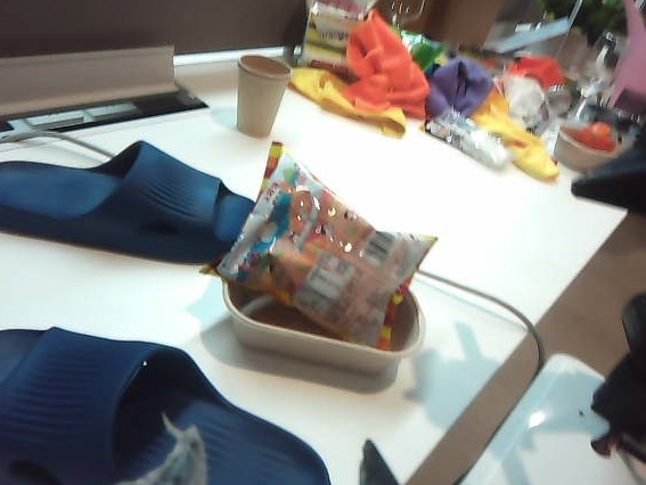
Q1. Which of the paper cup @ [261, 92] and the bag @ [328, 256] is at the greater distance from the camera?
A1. the paper cup

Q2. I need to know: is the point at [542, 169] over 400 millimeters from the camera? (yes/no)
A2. yes

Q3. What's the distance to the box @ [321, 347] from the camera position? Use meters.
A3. 0.441 meters

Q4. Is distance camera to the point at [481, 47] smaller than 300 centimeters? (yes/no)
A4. yes

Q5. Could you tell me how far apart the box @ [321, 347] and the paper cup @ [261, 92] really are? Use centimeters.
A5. 43.1 centimeters

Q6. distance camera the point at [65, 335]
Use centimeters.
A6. 37.1 centimeters

